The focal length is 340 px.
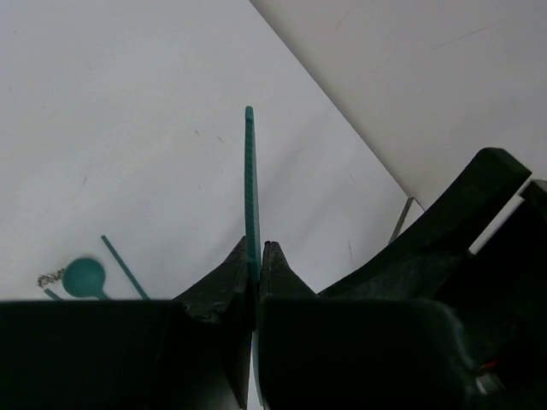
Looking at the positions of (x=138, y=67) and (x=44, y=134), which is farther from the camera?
(x=138, y=67)

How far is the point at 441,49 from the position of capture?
20.64 inches

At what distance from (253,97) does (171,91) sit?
0.142m

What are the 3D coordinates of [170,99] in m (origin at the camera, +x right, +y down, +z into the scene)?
(-0.150, -0.158, 0.485)

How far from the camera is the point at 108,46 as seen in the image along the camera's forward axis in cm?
45.3

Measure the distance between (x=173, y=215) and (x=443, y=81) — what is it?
483mm

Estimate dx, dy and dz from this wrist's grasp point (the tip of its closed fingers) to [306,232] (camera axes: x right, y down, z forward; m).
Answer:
(0.061, 0.025, 0.413)

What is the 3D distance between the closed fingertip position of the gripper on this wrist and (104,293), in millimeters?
306

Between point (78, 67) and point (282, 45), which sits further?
point (282, 45)

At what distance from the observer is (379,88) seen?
2.037 feet

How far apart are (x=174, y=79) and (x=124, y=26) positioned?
0.097 metres

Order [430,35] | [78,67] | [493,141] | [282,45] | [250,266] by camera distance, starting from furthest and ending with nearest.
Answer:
[282,45] > [493,141] > [430,35] > [78,67] > [250,266]

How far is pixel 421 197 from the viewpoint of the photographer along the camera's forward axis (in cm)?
73.7

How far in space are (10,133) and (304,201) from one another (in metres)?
0.409

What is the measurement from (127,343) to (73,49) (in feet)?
1.682

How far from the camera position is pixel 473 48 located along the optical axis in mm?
500

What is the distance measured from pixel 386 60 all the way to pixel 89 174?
19.84 inches

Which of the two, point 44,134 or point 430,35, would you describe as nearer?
point 44,134

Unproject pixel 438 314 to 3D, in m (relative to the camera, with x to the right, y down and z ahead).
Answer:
(0.017, 0.011, 0.033)

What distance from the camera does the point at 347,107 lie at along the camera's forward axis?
68.2 cm

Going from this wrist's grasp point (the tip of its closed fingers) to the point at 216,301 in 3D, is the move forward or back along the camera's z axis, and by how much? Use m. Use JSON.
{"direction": "back", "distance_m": 0.070}

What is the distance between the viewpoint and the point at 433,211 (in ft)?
0.513

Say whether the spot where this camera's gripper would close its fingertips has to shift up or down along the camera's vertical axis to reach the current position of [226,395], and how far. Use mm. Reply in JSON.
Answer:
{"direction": "down", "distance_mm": 25}

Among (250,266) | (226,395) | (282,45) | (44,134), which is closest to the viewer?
(226,395)

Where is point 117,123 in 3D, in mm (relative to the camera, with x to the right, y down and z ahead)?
(-203, -110, 435)

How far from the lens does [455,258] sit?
16.2 cm

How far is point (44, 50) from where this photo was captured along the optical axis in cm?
40.8
